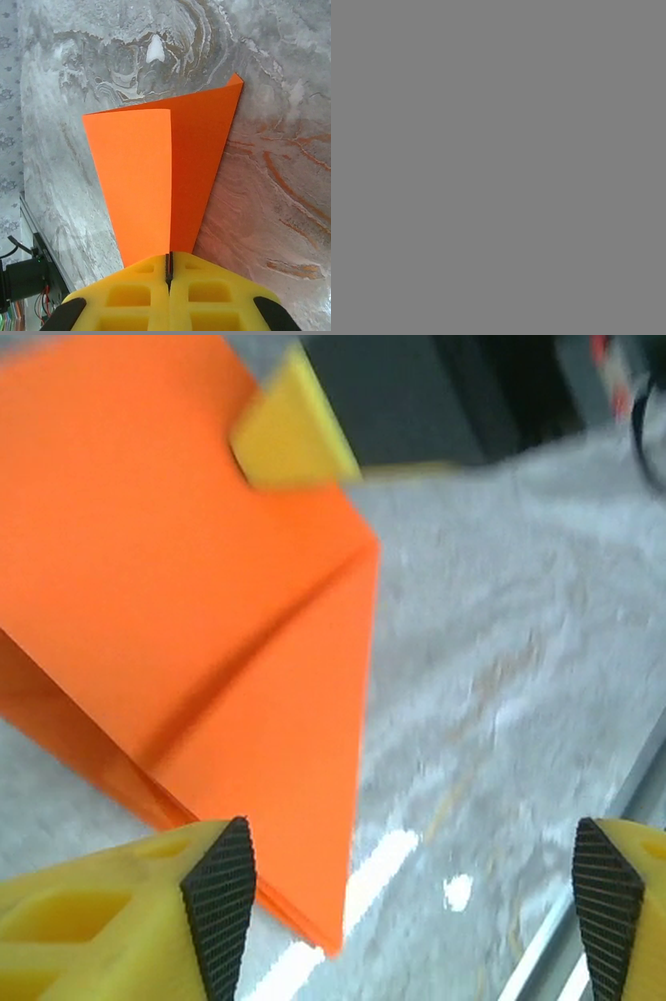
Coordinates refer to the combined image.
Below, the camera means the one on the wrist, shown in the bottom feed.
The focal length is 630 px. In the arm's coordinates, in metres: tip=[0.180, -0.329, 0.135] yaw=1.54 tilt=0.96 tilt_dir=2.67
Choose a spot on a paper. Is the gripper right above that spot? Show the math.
Paper: pixel (159, 587)
Spot straight below the gripper: (199, 864)
Error right in the picture ≈ -0.031 m
Error up in the picture ≈ 0.068 m
Picture right, in the arm's axes = (cos(yaw), sin(yaw)) = (cos(1.54), sin(1.54)) = (0.031, 1.000)
Picture up, in the arm's axes = (-sin(yaw), cos(yaw)) = (-1.000, 0.031)
Move = error right × picture right + error up × picture up = -0.031 × (0.031, 1.000) + 0.068 × (-1.000, 0.031) = (-0.069, -0.029) m
New position = tip + move = (0.180, -0.329) + (-0.069, -0.029) = (0.111, -0.358) m
Length of the move = √((-0.069)² + (-0.029)²) = 0.075 m
Lined up (within 0.02 m)? 0.075 ≥ 0.02, so no
